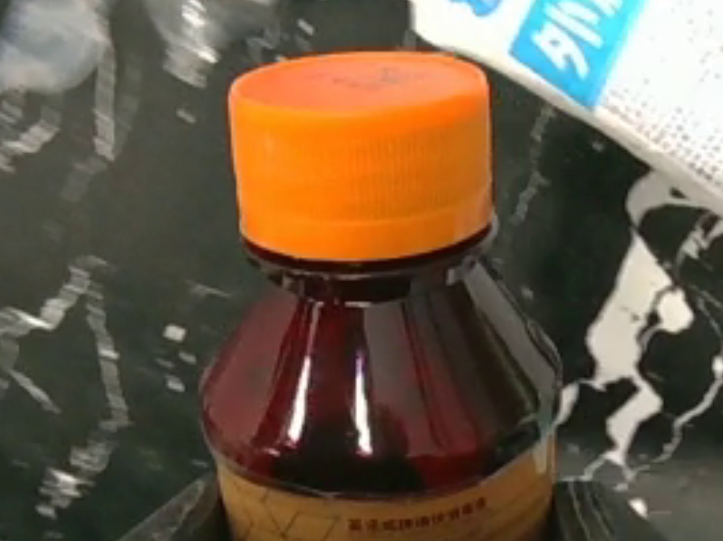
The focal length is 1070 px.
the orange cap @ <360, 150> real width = 2.6 centimeters
